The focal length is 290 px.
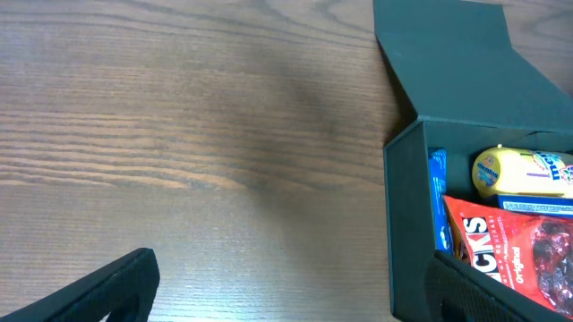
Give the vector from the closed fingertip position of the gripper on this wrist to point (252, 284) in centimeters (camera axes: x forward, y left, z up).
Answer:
(19.0, 3.6, -8.8)

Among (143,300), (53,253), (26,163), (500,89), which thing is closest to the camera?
(143,300)

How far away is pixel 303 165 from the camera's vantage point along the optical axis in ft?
1.070

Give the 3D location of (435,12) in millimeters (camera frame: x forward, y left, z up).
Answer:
(413, -210, 214)

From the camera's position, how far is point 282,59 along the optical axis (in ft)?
1.191

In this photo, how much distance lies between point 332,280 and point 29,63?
1.350 ft

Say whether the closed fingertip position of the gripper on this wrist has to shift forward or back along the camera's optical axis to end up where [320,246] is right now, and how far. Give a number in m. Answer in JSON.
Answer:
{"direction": "forward", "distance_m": 0.208}

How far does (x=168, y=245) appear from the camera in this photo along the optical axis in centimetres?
28.7

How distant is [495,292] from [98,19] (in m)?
0.449

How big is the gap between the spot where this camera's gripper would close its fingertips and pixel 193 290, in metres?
0.224

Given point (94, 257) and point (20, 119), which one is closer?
point (94, 257)

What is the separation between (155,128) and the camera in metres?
0.320

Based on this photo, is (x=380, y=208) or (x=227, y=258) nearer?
(x=227, y=258)

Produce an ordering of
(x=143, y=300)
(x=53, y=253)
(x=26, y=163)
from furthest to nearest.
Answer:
(x=26, y=163), (x=53, y=253), (x=143, y=300)

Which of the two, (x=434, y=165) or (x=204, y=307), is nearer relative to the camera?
(x=204, y=307)

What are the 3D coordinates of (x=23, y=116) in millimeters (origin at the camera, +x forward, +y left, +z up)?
(308, 284, 48)

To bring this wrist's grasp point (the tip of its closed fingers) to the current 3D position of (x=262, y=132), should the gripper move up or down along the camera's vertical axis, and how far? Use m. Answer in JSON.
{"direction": "up", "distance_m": 0.067}

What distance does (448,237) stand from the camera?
272 millimetres

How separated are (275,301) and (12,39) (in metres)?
0.415

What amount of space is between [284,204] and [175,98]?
173 mm

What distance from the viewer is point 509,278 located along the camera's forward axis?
24.7cm

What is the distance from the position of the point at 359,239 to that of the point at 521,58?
34.0 cm

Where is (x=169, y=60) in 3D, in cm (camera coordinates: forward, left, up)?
(34.6, 14.3, 12.1)

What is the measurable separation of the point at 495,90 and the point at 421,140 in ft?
0.438

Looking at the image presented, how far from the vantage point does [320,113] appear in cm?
34.7

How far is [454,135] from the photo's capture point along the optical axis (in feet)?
0.963

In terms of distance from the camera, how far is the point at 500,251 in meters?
0.255
